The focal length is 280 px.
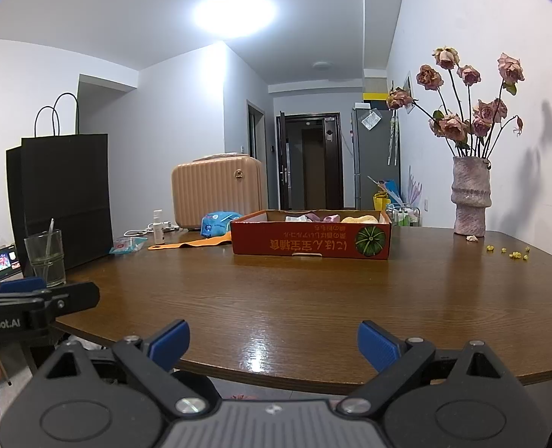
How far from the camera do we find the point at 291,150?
198.61 inches

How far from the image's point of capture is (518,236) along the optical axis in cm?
66.6

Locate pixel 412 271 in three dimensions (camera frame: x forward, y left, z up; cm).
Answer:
(43.6, -23.4, -7.5)

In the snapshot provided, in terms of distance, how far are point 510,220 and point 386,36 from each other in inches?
105.54

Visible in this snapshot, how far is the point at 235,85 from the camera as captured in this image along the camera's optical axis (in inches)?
130.70

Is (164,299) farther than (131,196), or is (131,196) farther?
(131,196)

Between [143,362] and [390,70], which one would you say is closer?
[143,362]

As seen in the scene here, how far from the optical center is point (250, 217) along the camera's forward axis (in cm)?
68.2

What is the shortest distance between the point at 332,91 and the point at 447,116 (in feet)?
14.790

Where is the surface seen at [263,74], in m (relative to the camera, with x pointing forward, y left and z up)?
(4.185, 0.201, 2.475)

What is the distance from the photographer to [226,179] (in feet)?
2.875

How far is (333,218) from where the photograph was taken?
2.316 ft

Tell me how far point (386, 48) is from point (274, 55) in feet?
5.025

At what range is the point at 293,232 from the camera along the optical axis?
546mm

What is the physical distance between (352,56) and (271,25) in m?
1.359

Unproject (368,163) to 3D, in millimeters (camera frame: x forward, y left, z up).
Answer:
(3133, -1077, 729)

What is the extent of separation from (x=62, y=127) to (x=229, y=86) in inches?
78.55

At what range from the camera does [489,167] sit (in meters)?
0.638

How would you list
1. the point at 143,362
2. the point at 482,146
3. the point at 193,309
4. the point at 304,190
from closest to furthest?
the point at 143,362, the point at 193,309, the point at 482,146, the point at 304,190

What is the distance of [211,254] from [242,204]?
1.005ft

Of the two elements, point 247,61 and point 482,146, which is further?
point 247,61

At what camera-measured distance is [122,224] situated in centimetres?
358.7

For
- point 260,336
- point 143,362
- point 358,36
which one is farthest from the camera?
point 358,36
